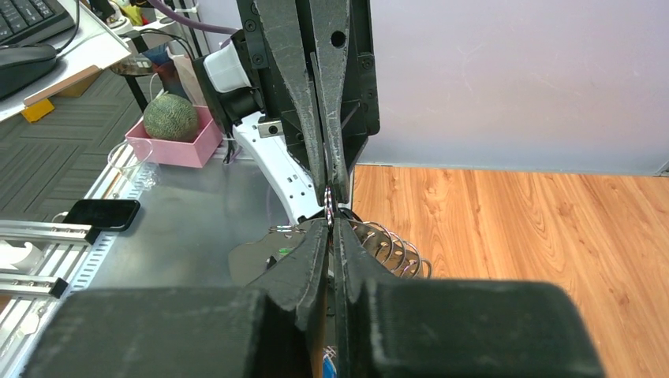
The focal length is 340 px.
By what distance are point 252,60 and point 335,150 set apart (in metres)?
0.09

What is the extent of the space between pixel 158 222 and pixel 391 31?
0.59 m

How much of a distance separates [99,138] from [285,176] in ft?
7.27

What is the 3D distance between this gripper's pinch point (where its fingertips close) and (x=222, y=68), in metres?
0.37

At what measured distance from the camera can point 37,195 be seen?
187.8cm

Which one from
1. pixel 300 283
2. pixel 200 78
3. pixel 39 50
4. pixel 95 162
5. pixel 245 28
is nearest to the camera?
pixel 300 283

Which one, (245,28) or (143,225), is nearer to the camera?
(245,28)

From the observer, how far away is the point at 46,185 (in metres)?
1.93

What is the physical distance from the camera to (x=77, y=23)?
1.407ft

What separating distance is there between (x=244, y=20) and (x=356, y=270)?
15.9 cm

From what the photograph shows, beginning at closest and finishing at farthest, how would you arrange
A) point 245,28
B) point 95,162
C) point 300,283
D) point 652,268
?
point 300,283
point 245,28
point 652,268
point 95,162

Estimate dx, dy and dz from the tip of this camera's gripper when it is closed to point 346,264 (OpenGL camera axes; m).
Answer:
(0.010, -0.003, 0.057)

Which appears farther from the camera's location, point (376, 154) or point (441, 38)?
point (376, 154)

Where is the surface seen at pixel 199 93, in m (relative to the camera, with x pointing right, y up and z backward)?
(-0.340, 0.242, -0.870)

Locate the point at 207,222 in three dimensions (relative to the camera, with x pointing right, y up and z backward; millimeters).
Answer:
(-253, -73, -695)

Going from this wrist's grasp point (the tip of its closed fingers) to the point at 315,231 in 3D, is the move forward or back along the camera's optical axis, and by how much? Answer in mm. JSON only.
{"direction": "back", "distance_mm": 24}

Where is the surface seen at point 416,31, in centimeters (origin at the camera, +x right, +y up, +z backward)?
(15.1, 27.6, -59.9)

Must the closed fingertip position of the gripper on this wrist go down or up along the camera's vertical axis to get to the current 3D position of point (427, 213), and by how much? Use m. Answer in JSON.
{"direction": "down", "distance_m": 0.037}

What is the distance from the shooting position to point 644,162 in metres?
0.76

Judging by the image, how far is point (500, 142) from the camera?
75.6cm

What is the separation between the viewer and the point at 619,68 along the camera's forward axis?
61.0cm

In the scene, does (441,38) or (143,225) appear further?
(143,225)

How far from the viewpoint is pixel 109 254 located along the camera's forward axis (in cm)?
65.4

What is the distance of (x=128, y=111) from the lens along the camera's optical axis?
92.75 inches

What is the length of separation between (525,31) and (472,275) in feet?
1.43

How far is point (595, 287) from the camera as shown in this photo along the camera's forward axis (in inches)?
22.72

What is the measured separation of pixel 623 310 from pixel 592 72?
1.385ft
